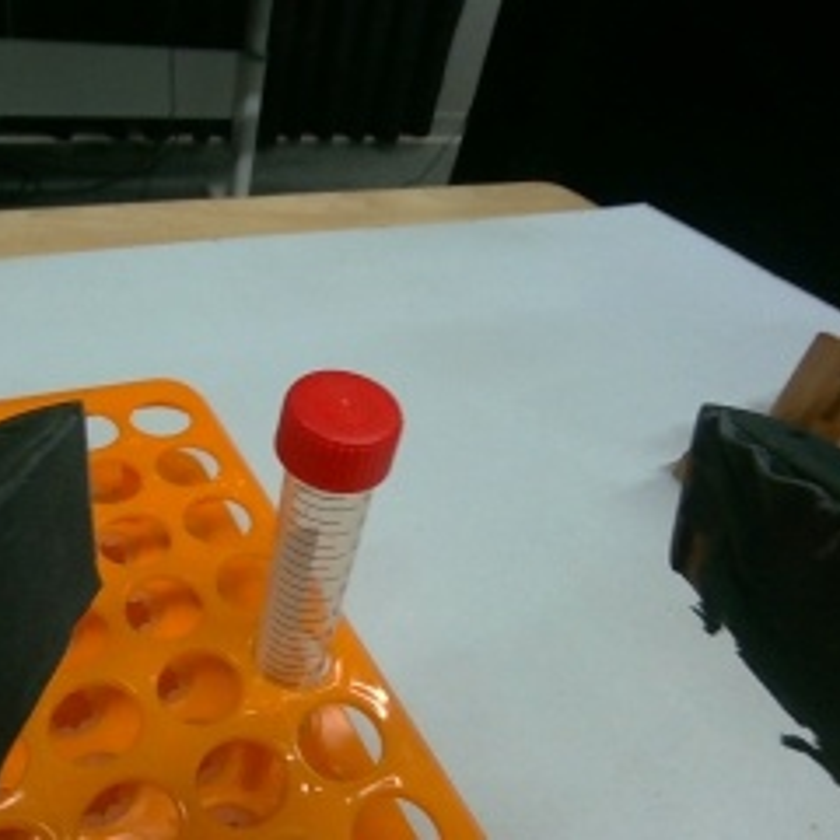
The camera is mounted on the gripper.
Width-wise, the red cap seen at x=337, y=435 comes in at 2.0 cm.
